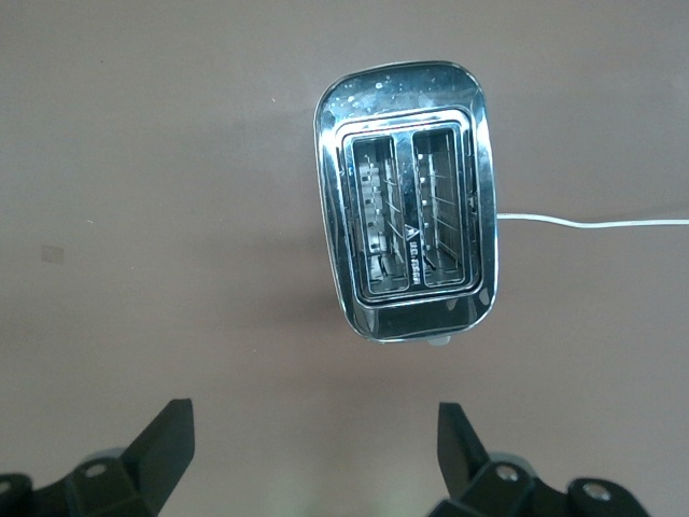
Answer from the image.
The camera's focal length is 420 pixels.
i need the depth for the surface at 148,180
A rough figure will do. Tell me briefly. Approximately 0.54 m.
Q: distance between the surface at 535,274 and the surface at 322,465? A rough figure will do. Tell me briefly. It's about 0.42 m.
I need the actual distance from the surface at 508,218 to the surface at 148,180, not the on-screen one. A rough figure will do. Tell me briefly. That's roughly 0.48 m.
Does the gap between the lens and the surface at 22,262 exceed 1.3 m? No
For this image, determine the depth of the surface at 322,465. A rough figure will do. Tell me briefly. 0.64 m from the camera.
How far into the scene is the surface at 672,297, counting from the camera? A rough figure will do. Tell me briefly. It's 0.58 m away.
